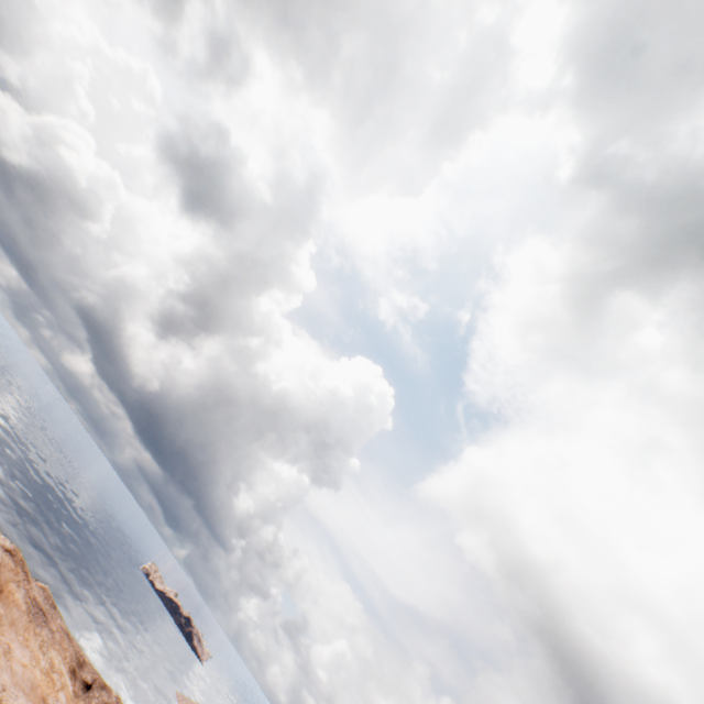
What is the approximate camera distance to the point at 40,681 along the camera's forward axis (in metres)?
24.2

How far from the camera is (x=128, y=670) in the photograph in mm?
71438

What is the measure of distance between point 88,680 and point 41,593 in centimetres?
1124

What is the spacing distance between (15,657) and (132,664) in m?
74.4

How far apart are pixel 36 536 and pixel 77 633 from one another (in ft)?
71.1

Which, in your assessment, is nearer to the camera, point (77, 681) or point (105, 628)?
point (77, 681)

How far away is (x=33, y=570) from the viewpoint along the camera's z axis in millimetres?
60750

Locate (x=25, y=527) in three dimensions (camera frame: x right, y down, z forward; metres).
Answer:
(-63.41, 34.11, 68.44)

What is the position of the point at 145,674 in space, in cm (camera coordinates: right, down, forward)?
(-4611, 7217, 7869)

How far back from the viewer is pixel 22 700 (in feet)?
70.9

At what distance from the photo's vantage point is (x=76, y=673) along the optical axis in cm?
3291

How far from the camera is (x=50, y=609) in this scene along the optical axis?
32281 millimetres

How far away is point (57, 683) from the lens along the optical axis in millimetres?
26516

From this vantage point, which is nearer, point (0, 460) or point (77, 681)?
point (77, 681)

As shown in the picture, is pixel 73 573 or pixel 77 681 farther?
pixel 73 573

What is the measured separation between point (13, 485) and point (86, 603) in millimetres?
29462

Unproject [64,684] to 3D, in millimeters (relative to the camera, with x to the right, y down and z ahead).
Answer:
(-22294, 25789, 27281)

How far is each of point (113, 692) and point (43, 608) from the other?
16.6 meters

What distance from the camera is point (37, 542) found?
227ft

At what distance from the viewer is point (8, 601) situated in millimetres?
24844

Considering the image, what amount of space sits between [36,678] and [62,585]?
59575 millimetres
